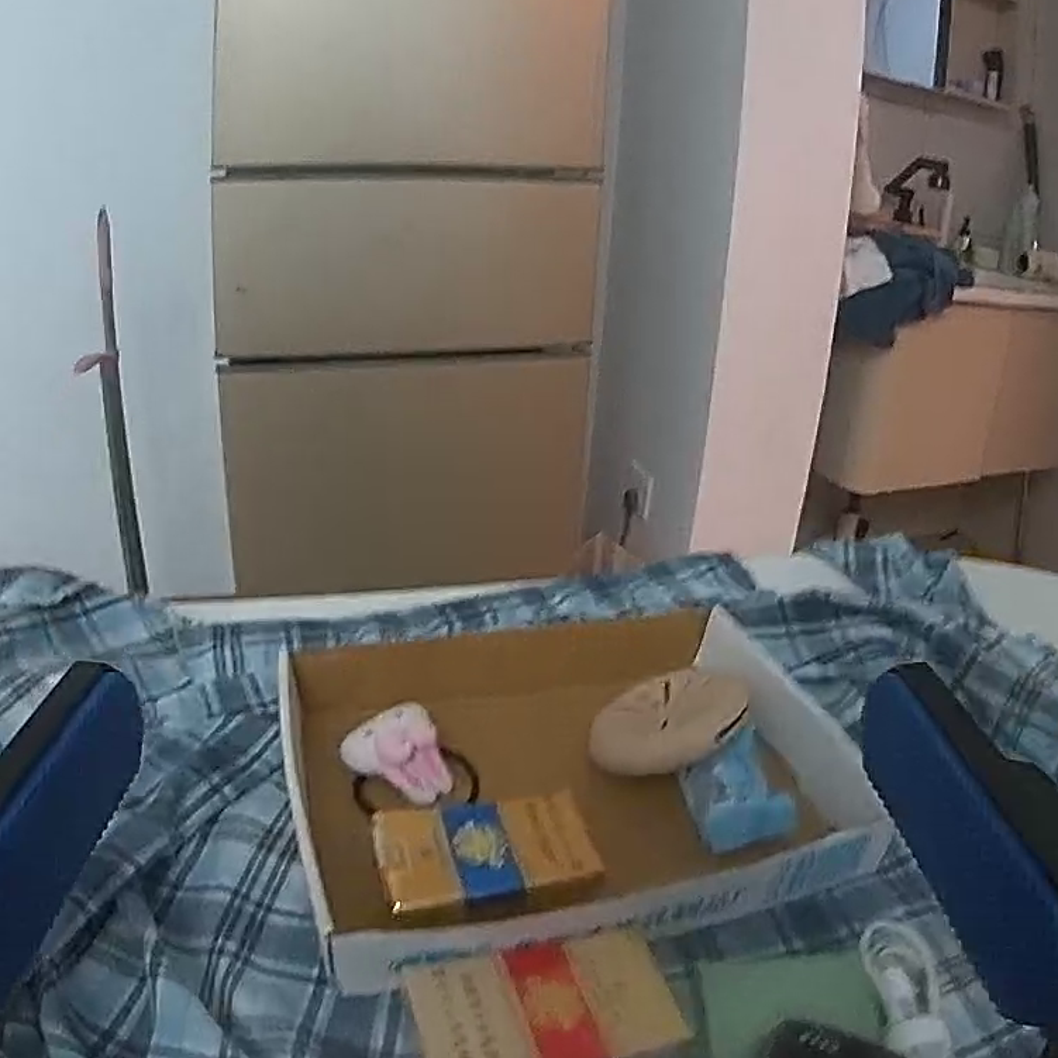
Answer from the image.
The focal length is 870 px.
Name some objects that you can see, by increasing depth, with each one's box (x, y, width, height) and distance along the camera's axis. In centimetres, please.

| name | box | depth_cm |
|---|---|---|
| small blue packet | [678, 724, 119, 131] | 33.4 |
| pink hair tie | [340, 703, 138, 110] | 36.6 |
| beige oval case | [589, 669, 159, 107] | 38.0 |
| shallow cardboard box | [280, 610, 613, 385] | 44.0 |

